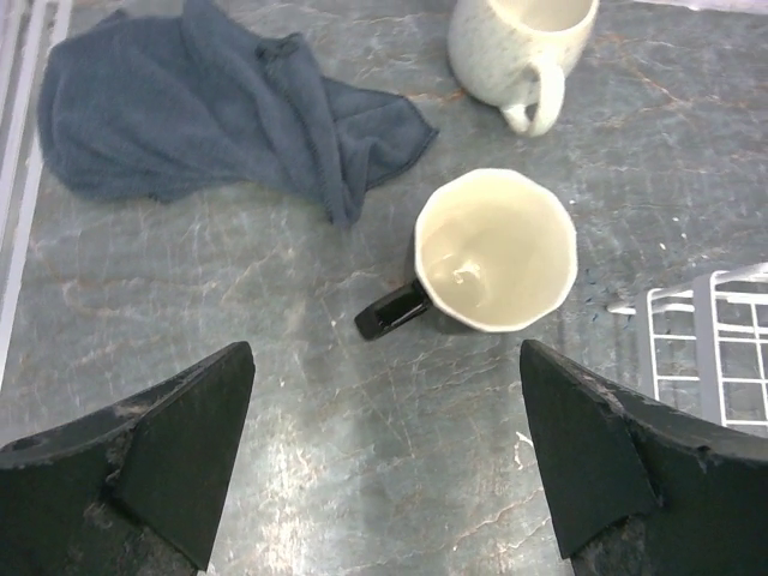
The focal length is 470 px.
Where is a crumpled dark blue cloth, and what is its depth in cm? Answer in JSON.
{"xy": [204, 108], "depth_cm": 32.2}
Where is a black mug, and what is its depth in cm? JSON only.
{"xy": [495, 249], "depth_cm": 29.6}
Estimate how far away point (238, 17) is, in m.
0.367
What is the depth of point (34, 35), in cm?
35.7
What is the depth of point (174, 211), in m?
0.334
